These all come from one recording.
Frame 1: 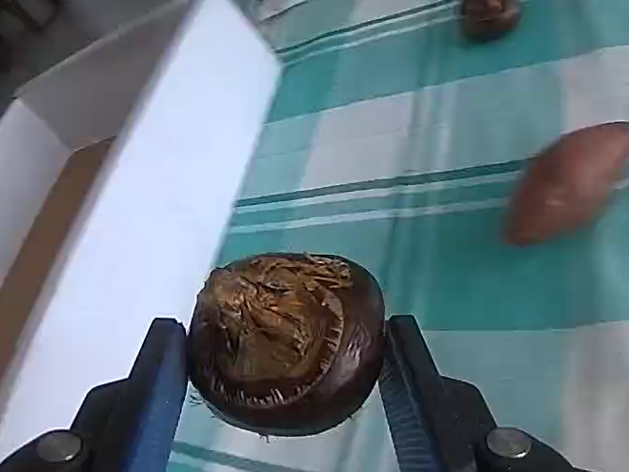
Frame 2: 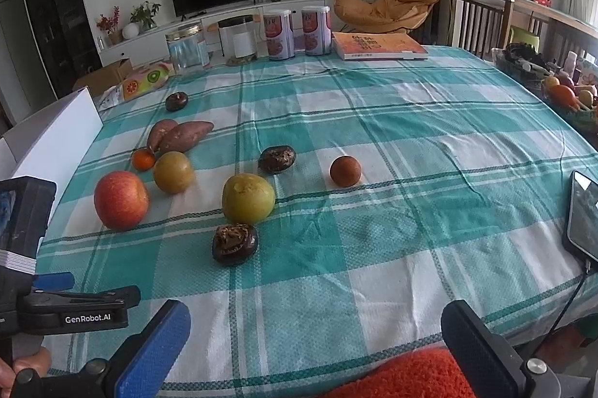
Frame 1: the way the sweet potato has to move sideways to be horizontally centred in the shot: left.
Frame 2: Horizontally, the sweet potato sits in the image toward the left.
